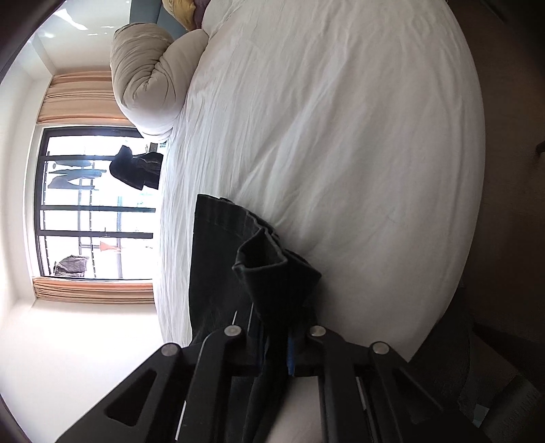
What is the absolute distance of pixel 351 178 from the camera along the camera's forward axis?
0.294 ft

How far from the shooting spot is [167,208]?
2.214 feet

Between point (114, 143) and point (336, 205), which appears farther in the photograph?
point (114, 143)

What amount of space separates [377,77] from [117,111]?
10.113 feet

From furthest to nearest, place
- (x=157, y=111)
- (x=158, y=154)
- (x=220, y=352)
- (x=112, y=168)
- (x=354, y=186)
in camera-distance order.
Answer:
(x=158, y=154), (x=112, y=168), (x=157, y=111), (x=354, y=186), (x=220, y=352)

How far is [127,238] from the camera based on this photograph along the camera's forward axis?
261.0 centimetres

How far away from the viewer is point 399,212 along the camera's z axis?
7.1 cm

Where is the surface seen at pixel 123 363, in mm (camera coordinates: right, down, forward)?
(-1555, 1295, 1444)

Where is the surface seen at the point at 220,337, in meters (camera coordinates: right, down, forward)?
(-0.021, 0.040, 0.074)

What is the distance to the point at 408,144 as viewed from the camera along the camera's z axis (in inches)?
2.52

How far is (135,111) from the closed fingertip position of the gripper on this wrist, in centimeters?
116.5

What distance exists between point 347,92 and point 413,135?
0.045 m

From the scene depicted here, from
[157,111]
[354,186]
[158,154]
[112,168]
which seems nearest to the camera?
[354,186]

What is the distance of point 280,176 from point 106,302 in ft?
11.333

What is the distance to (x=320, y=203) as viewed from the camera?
10.7cm

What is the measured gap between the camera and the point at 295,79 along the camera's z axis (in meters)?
0.124

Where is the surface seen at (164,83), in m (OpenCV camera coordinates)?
(-0.511, -0.705, 0.680)

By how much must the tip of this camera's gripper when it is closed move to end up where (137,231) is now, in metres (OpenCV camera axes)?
(-2.012, -0.108, 2.489)

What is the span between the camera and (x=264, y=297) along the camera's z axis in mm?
91

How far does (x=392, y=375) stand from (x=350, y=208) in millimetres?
72

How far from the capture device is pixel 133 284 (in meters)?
2.605

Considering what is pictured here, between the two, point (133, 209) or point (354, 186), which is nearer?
point (354, 186)

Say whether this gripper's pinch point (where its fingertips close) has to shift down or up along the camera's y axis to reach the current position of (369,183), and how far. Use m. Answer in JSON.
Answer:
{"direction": "up", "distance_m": 0.059}

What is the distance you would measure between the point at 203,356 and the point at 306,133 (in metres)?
0.123

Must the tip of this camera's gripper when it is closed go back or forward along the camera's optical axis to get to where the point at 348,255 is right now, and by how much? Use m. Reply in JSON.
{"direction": "back", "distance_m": 0.035}

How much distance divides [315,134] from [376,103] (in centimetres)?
4.2

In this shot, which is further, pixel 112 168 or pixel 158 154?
pixel 158 154
